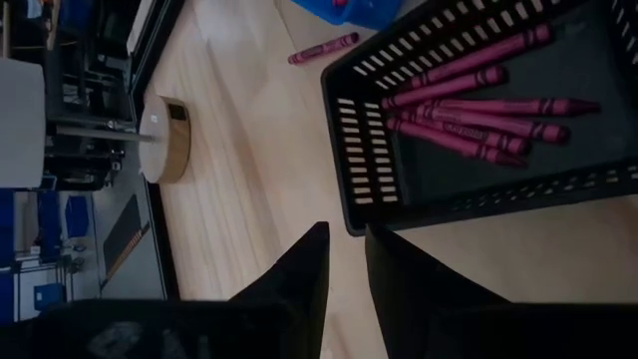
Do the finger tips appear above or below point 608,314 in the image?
above
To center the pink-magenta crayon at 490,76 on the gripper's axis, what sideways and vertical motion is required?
right: 88 millimetres and up: 50 millimetres
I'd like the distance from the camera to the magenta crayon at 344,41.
270 millimetres
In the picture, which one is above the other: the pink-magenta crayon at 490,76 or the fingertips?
the pink-magenta crayon at 490,76
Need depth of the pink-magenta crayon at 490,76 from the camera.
186 millimetres
